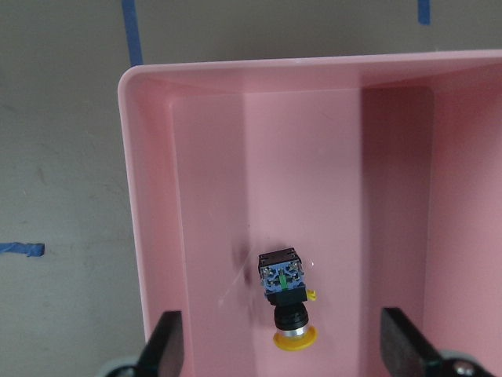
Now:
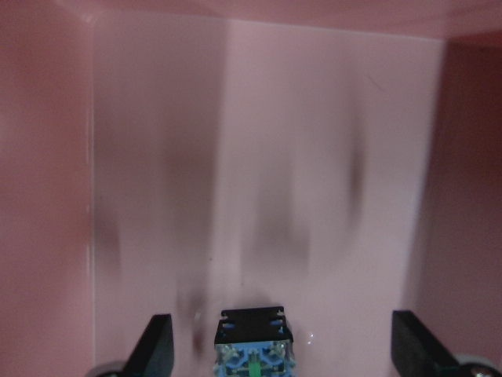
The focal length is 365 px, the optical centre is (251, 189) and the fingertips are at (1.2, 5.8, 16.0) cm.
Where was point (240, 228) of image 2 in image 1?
[263, 207]
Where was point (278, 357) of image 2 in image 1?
[294, 270]
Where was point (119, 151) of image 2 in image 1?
[192, 172]
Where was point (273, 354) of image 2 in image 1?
[291, 269]
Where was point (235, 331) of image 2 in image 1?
[269, 260]
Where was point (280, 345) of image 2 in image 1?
[294, 263]
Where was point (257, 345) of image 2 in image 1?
[282, 265]
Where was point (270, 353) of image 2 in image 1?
[289, 269]
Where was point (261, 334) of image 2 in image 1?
[283, 259]
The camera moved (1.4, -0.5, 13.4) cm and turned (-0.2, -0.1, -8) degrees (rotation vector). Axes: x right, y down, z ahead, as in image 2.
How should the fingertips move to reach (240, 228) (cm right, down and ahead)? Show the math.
Same point in image 1: (263, 207)
Lens distortion: small
Without the rotation = (263, 207) rotated by (0.2, 0.1, 8) degrees = (261, 207)
Shift in x = 261 - 240 = 21 px
Pixels from centre = 261 - 251 = 10 px
Depth = (focal length * move right - pixels from centre * move ahead) / shift = (365 * 1.4 - 10 * 13.4) / 21 = (511 - 134) / 21 = 377 / 21 = 18.0 cm
Right of the camera = (x - centre x) * depth / focal length = (240 - 251) * 18.0 / 365 = -0.5 cm
Down from the camera = (y - centre y) * depth / focal length = (228 - 189) * 18.0 / 365 = 1.9 cm
Offset = (right, down, depth) - fingertips = (-0.5, 1.9, 18.0) - (1.2, 5.8, 16.0) = (-1.7, -3.9, 2.0) cm
Would closing now pinch that exact spot? no
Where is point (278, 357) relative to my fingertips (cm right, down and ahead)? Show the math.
Same point in image 1: (294, 270)
Lens distortion: small
Without the rotation = (294, 270) rotated by (0.2, 0.1, 8) degrees = (283, 274)
Shift in y = 274 - 357 = -83 px
Pixels from centre = 274 - 189 = 85 px
Depth = (focal length * move down - pixels from centre * move ahead) / shift = (365 * (-0.5) - 85 * 13.4) / (-83) = (-182.5 - 1139) / (-83) = -1321.5 / (-83) = 15.9 cm
Right of the camera = (x - centre x) * depth / focal length = (278 - 251) * 15.9 / 365 = 1.2 cm
Down from the camera = (y - centre y) * depth / focal length = (357 - 189) * 15.9 / 365 = 7.3 cm
Offset = (right, down, depth) - fingertips = (1.2, 7.3, 15.9) - (1.2, 5.8, 16.0) = (0.0, 1.5, -0.1) cm
Would closing now pinch that exact spot? maybe
